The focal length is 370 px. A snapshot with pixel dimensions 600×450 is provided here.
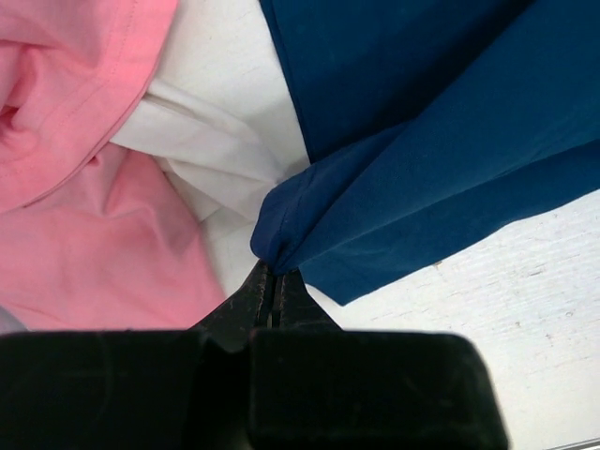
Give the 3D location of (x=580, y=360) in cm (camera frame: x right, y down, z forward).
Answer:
(21.4, 9.8, 27.0)

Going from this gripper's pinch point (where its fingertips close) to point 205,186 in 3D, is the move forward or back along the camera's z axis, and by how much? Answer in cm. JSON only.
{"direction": "forward", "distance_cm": 5.6}

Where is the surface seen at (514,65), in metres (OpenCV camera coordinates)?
(0.087, -0.064, 0.143)

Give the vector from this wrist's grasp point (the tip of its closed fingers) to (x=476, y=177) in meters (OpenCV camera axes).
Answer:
(0.085, -0.039, 0.009)

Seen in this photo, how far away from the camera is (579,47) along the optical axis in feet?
0.465

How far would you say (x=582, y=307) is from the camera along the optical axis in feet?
0.830

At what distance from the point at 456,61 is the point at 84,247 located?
0.244 m

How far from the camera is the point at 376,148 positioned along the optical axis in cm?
15.7

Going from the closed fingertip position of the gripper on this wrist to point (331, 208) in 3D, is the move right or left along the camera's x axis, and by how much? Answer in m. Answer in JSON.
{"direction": "right", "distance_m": 0.021}

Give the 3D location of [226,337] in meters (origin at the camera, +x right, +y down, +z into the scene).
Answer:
(-0.013, 0.022, 0.074)

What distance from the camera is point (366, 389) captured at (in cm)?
3.2

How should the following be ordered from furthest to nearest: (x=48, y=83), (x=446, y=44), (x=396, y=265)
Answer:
1. (x=396, y=265)
2. (x=446, y=44)
3. (x=48, y=83)

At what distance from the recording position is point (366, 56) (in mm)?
198

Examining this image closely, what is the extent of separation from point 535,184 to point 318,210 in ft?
0.462

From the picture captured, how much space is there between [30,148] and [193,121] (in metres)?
0.079

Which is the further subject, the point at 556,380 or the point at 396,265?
the point at 556,380

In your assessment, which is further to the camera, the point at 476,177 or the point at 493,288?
the point at 493,288

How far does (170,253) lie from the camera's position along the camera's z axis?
9.16 inches

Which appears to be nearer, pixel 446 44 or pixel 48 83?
pixel 48 83

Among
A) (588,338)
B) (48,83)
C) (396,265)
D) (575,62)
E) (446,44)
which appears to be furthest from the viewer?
(588,338)

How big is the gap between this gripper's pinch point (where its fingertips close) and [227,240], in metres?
0.103

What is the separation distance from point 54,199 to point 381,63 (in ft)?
0.622

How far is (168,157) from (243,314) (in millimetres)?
135

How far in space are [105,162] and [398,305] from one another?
20.5 cm

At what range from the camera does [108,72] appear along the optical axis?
0.184m

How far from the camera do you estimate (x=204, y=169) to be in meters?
0.200

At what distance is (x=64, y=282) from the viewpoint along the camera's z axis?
0.244 metres
